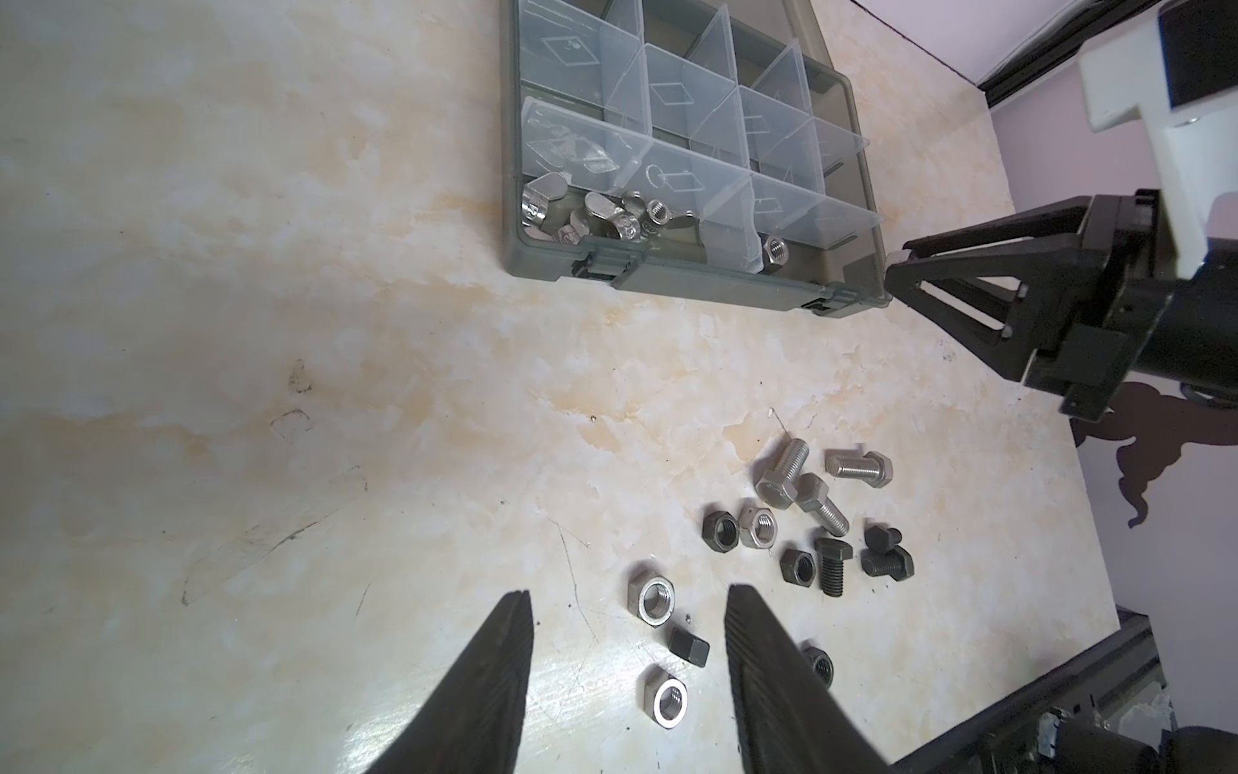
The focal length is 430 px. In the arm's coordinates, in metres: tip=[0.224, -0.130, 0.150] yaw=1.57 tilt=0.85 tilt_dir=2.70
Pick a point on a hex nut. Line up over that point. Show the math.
Hex nut: pixel (719, 530)
Spot straight below the gripper: (495, 554)
Error right in the image ~ 0.141 m
Error up in the image ~ 0.007 m
Image right, in the arm's axes = (cos(yaw), sin(yaw)) = (cos(1.57), sin(1.57)) = (0.001, 1.000)
Image up, in the arm's axes = (-sin(yaw), cos(yaw)) = (-1.000, 0.001)
Move = error right * image right + error up * image up = 0.141 * (0.001, 1.000) + 0.007 * (-1.000, 0.001) = (-0.007, 0.141) m
New position = tip + move = (0.224, -0.130) + (-0.007, 0.141) = (0.217, 0.011) m
Distance to move = sqrt((-0.007)**2 + 0.141**2) = 0.141 m
Lined up before moving (within 0.02 m)? 0.141 >= 0.02, so no
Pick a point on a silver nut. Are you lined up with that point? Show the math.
Silver nut: pixel (650, 592)
Spot straight below the gripper: (495, 554)
Error right in the image ~ 0.088 m
Error up in the image ~ -0.023 m
Image right, in the arm's axes = (cos(yaw), sin(yaw)) = (cos(1.57), sin(1.57)) = (0.001, 1.000)
Image up, in the arm's axes = (-sin(yaw), cos(yaw)) = (-1.000, 0.001)
Move = error right * image right + error up * image up = 0.088 * (0.001, 1.000) + (-0.023) * (-1.000, 0.001) = (0.023, 0.088) m
New position = tip + move = (0.224, -0.130) + (0.023, 0.088) = (0.247, -0.042) m
Distance to move = sqrt(0.023**2 + 0.088**2) = 0.091 m
Lined up (within 0.02 m)? 0.091 >= 0.02, so no
